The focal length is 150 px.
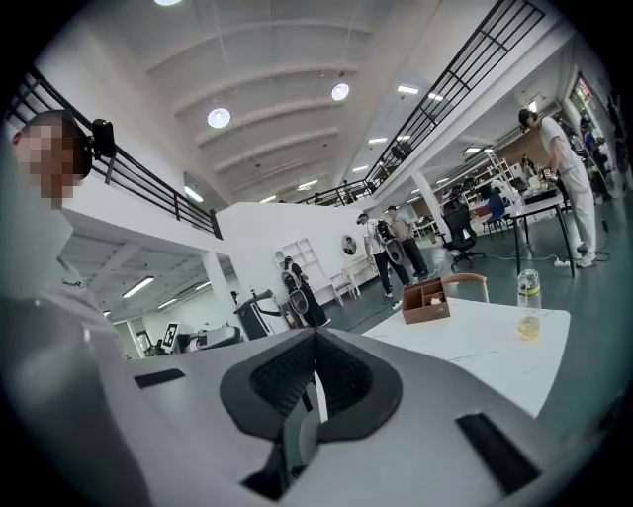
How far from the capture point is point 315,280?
366.0 cm

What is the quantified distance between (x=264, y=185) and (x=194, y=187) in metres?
3.437

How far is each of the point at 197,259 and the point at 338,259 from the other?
3530 mm

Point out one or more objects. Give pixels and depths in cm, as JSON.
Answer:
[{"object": "box", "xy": [426, 300], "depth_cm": 53.8}]

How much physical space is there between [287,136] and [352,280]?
597.3 centimetres

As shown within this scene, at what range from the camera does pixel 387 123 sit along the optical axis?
198.11 inches

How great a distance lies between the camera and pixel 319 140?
5.705 meters

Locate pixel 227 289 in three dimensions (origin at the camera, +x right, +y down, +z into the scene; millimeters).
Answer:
(-1843, 673, 2757)

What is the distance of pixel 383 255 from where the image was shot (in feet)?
8.190

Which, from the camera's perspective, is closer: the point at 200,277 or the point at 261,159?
the point at 200,277

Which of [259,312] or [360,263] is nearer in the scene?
[259,312]

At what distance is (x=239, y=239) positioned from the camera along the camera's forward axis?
141.36 inches

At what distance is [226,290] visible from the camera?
8.915 feet

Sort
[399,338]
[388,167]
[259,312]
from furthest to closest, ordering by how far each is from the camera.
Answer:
1. [388,167]
2. [259,312]
3. [399,338]

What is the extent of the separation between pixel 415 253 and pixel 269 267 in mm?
3305

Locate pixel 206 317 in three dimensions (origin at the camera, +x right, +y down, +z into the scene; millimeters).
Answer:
(-5001, 2709, 5513)

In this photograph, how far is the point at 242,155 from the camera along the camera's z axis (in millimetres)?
4872

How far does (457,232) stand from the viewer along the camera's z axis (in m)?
1.839
